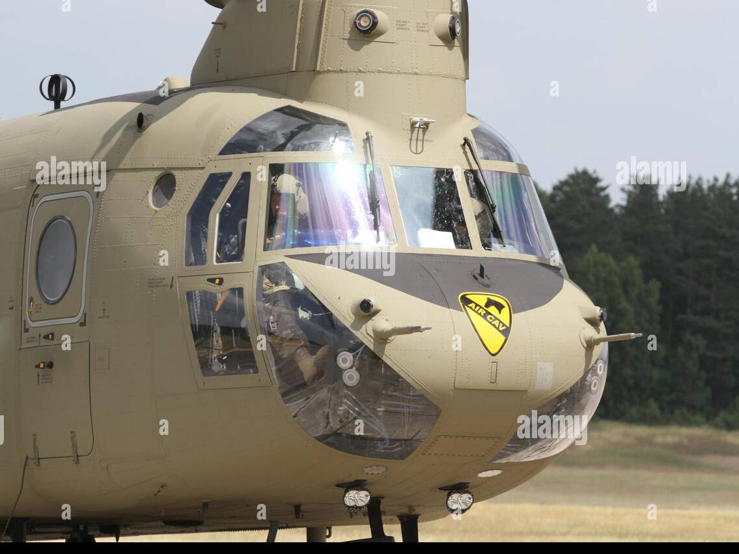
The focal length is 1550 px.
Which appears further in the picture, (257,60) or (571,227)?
(571,227)

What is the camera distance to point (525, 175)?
13.1 metres

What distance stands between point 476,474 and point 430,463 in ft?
2.21

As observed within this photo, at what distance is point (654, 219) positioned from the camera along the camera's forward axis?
188 ft

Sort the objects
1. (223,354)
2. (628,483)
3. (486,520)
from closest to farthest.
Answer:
(223,354) → (486,520) → (628,483)

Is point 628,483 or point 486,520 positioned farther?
point 628,483

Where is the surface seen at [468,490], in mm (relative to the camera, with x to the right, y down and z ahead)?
(791, 1706, 12391)

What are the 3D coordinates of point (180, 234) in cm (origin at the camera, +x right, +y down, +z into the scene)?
(-143, -32, 1171)

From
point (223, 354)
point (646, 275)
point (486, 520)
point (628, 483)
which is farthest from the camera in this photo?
point (646, 275)

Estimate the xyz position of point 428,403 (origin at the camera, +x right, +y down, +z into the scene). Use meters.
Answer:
(0.42, 0.91, 11.17)

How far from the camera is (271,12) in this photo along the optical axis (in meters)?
12.8

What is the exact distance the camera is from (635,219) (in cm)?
5783

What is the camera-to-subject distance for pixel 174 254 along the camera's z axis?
38.3 ft

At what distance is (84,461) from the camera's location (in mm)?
12140

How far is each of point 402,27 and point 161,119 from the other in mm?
2074

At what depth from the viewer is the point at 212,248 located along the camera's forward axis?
37.9 feet

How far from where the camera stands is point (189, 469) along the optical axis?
1172 centimetres

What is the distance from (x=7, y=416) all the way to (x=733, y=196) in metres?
48.8

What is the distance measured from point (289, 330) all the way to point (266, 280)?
41cm

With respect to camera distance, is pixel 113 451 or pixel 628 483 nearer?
pixel 113 451

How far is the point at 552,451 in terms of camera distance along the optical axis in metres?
12.3

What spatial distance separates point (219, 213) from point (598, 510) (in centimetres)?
2020

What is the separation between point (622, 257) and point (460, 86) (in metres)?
44.7
